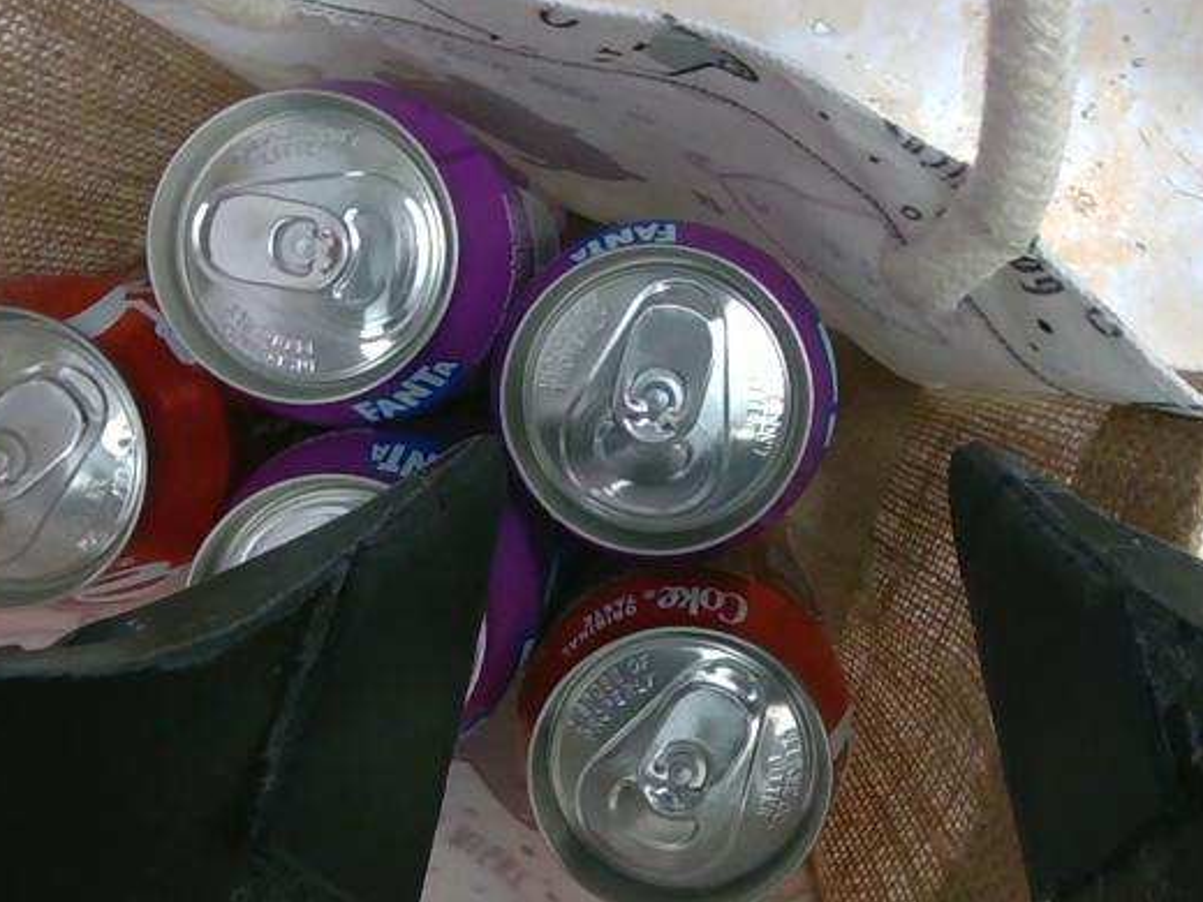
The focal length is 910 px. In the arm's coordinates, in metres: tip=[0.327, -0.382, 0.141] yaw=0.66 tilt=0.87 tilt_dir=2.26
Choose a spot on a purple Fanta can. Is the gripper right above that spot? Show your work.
Purple Fanta can: at (667, 389)
Going straight down, the gripper lands at: (730, 460)
Error right in the image ≈ -0.010 m
Error up in the image ≈ 0.013 m
Image right, in the arm's axes = (cos(yaw), sin(yaw)) = (cos(0.66), sin(0.66)) = (0.790, 0.613)
Image up, in the arm's axes = (-sin(yaw), cos(yaw)) = (-0.613, 0.790)
Move = error right · image right + error up · image up = -0.010 · (0.790, 0.613) + 0.013 · (-0.613, 0.790) = (-0.016, 0.004) m
New position = tip + move = (0.327, -0.382) + (-0.016, 0.004) = (0.311, -0.378) m
Length of the move = √((-0.016)² + 0.004²) = 0.016 m
Lined up (within 0.02 m)? 0.016 < 0.02, so yes
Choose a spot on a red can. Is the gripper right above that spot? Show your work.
Red can: at (681, 695)
Going straight down, the gripper lands at: (730, 460)
Error right in the image ≈ -0.008 m
Error up in the image ≈ -0.040 m
Image right, in the arm's axes = (cos(yaw), sin(yaw)) = (cos(0.66), sin(0.66)) = (0.790, 0.613)
Image up, in the arm's axes = (-sin(yaw), cos(yaw)) = (-0.613, 0.790)
Move = error right · image right + error up · image up = -0.008 · (0.790, 0.613) + (-0.040) · (-0.613, 0.790) = (0.018, -0.037) m
New position = tip + move = (0.327, -0.382) + (0.018, -0.037) = (0.345, -0.419) m
Length of the move = √(0.018² + (-0.037)²) = 0.041 m
Lined up (within 0.02 m)? 0.041 ≥ 0.02, so no
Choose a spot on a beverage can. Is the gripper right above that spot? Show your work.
Beverage can: at (318, 482)
Going straight down, the gripper lands at: (730, 460)
Error right in the image ≈ -0.072 m
Error up in the image ≈ -0.003 m
Image right, in the arm's axes = (cos(yaw), sin(yaw)) = (cos(0.66), sin(0.66)) = (0.790, 0.613)
Image up, in the arm's axes = (-sin(yaw), cos(yaw)) = (-0.613, 0.790)
Move = error right · image right + error up · image up = -0.072 · (0.790, 0.613) + (-0.003) · (-0.613, 0.790) = (-0.055, -0.047) m
New position = tip + move = (0.327, -0.382) + (-0.055, -0.047) = (0.272, -0.429) m
Length of the move = √((-0.055)² + (-0.047)²) = 0.072 m
Lined up (within 0.02 m)? 0.072 ≥ 0.02, so no
